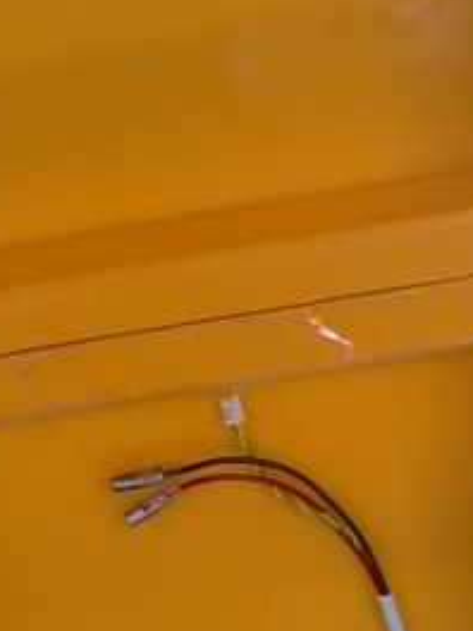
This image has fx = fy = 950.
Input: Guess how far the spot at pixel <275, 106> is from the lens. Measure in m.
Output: 0.277 m
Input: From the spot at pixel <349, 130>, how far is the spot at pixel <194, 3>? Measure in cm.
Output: 5.5 cm
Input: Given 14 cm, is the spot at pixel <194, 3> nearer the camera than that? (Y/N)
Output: N
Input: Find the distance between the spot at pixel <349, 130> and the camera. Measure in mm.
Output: 281 mm
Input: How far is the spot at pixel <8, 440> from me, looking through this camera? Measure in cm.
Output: 28.3 cm
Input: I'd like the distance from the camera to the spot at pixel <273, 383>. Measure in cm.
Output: 29.0 cm
